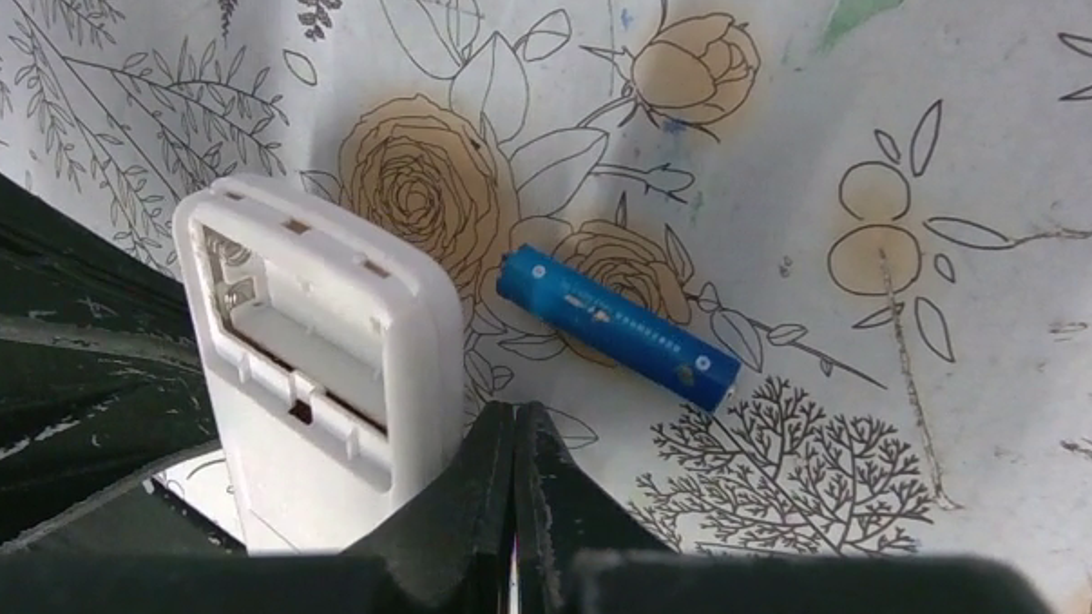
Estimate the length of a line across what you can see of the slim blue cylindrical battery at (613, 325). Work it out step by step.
Physical span ≈ 4.2 cm
Opposite edges: (503, 265), (729, 388)
Span in pixels = √((729 − 503)² + (388 − 265)²) = 257 px
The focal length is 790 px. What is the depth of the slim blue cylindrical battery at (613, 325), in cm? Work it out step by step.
Distance = focal length × physical span ÷ span in pixels = 790 × 4.2 ÷ 257 = 12.9 cm
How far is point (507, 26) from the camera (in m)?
0.130
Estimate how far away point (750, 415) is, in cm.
13.2
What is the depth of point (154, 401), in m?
0.147
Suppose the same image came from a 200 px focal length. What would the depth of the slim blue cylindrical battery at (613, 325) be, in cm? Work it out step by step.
Distance = focal length × physical span ÷ span in pixels = 200 × 4.2 ÷ 257 = 3.3 cm
